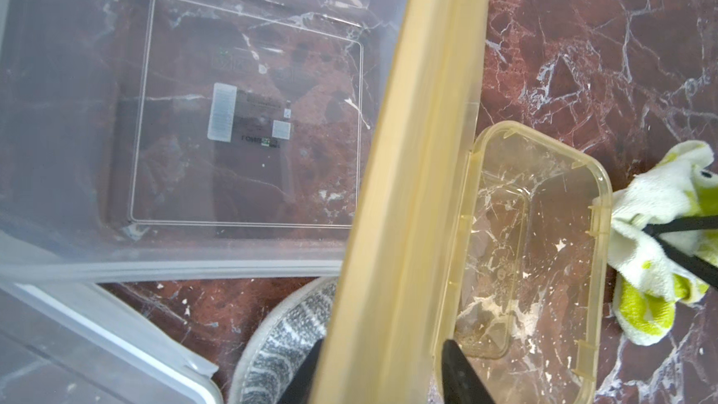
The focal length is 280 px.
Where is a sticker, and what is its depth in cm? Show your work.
Position in the image: (224, 98)
Endpoints: (218, 140), (225, 84)
Size in pixels = sqrt((225 - 218)^2 + (140 - 84)^2) = 56 px
Physical size: about 3.5 cm
Depth = focal length * physical size / size in pixels = 280 * 3.5 / 56 = 17.5 cm
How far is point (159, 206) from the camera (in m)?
0.165
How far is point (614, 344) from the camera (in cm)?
27.9
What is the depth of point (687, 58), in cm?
36.7
